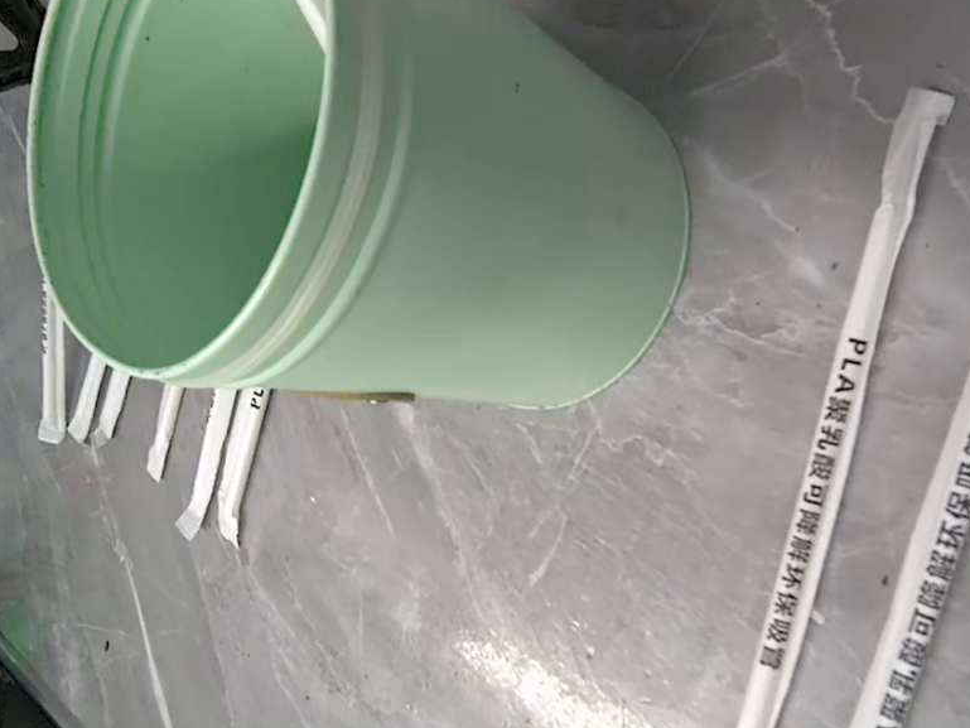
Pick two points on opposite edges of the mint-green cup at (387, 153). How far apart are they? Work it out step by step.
Real size ≈ 18.1 cm
Edges: (38, 59), (686, 234)
Size in the image = √((686 − 38)² + (234 − 59)²) = 671 px
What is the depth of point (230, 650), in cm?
39.5
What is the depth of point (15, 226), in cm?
52.4
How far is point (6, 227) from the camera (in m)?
0.532
